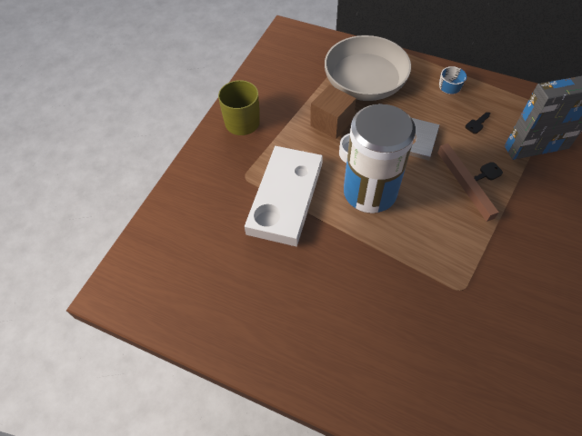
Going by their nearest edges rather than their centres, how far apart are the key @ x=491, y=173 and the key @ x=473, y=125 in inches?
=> Around 2.0 inches
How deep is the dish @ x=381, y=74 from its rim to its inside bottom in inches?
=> Around 0.9 inches
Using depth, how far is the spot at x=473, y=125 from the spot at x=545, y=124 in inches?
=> Around 3.8 inches
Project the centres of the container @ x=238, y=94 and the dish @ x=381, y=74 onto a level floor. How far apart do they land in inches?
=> Around 7.6 inches
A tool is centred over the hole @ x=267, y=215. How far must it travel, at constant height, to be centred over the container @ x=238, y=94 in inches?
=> Around 6.7 inches
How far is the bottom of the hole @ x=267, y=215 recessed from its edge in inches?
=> Around 0.6 inches
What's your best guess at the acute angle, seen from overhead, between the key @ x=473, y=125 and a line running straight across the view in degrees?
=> Around 43°
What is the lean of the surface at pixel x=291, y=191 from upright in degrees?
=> Around 90°
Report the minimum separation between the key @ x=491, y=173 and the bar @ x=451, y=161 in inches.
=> Around 0.2 inches
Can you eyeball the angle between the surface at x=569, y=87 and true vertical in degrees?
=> Around 90°
